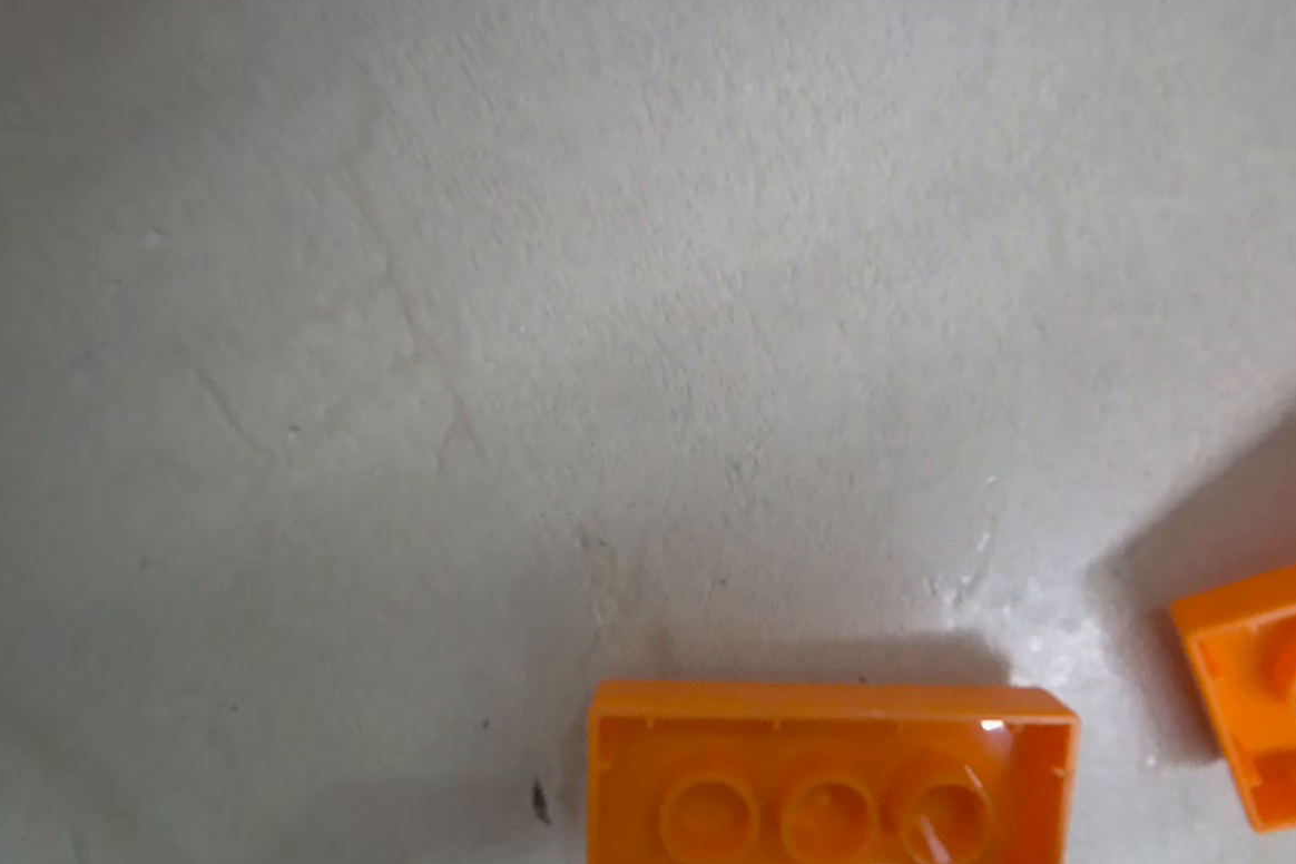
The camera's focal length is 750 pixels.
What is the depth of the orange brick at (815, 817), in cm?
9.9
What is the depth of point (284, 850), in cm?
10.8
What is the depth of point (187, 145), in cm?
9.3
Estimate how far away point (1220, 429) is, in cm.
10.8
